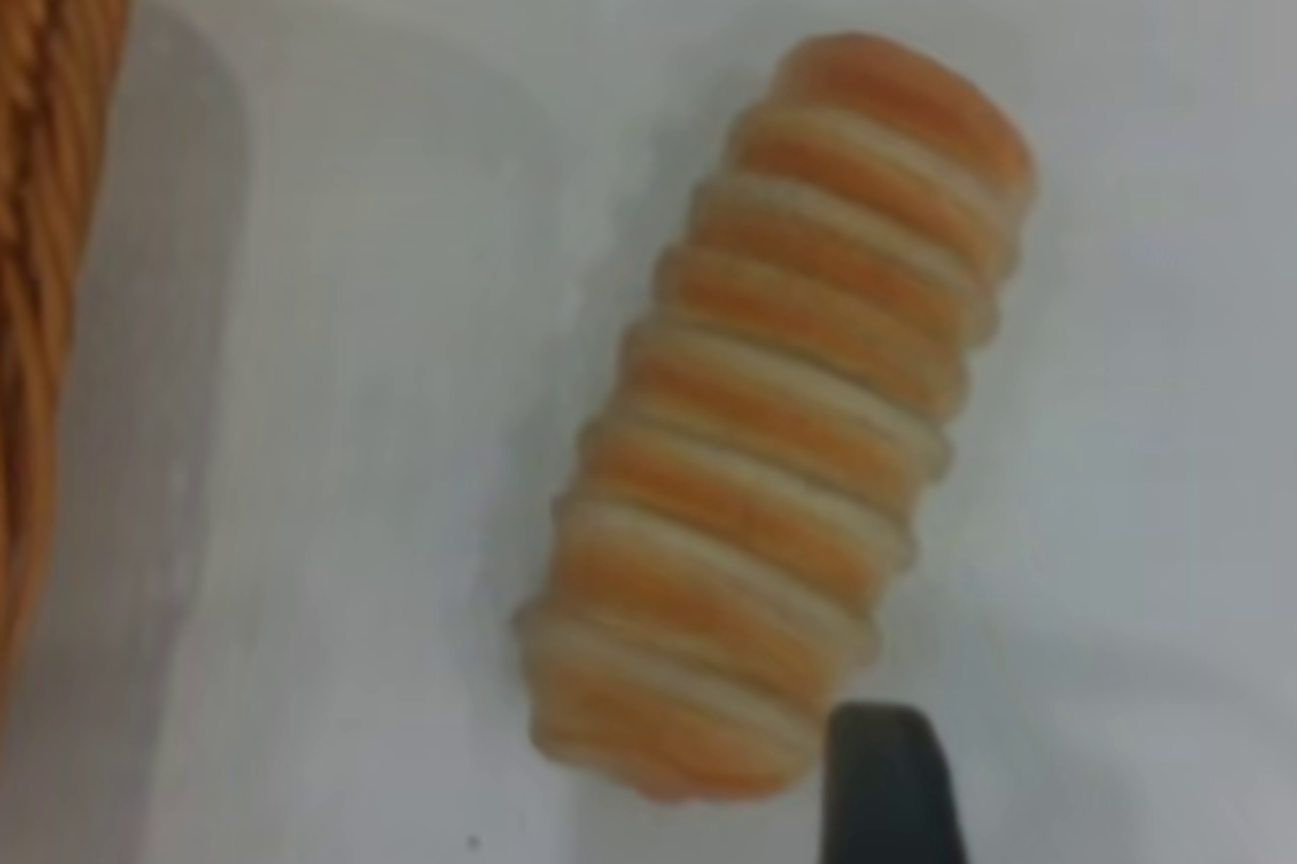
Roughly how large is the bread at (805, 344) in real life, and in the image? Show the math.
Actual size ≈ 14.2 cm
Edges: (636, 787), (917, 54)
Size in pixels = √((917 - 636)² + (787 - 54)²) = 785 px
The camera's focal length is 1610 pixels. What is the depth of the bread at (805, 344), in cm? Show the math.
Distance = focal length × actual size / size in pixels = 1610 × 14.2 / 785 = 29.1 cm
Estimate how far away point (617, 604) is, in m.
0.28
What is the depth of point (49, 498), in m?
0.23
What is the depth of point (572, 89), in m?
0.33
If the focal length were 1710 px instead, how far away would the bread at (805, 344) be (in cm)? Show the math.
Distance = focal length × actual size / size in pixels = 1710 × 14.2 / 785 = 30.9 cm
